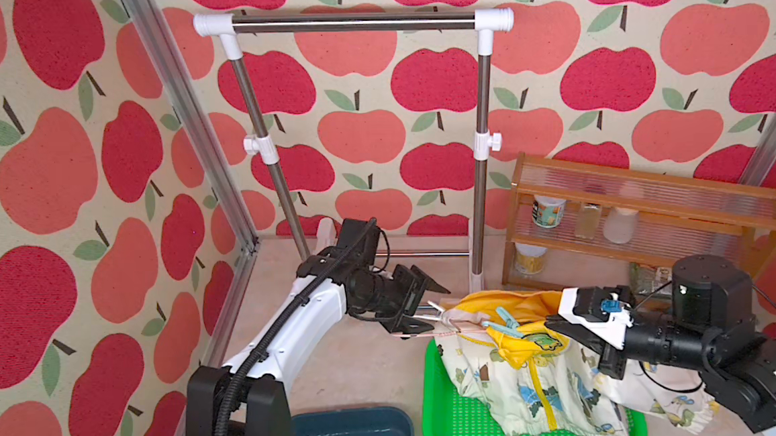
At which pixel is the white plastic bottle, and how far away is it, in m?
(620, 223), 1.008 m
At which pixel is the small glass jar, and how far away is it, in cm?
(589, 212), 97.0 cm
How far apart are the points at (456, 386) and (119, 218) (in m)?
0.63
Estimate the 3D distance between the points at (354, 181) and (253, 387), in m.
0.76
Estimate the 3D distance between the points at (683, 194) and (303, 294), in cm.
72.5
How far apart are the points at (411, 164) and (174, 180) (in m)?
0.48
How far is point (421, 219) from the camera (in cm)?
123.8
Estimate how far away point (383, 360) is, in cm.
101.0
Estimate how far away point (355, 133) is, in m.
1.05
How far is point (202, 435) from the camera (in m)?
0.48
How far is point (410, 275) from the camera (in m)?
0.78
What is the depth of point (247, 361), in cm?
50.3
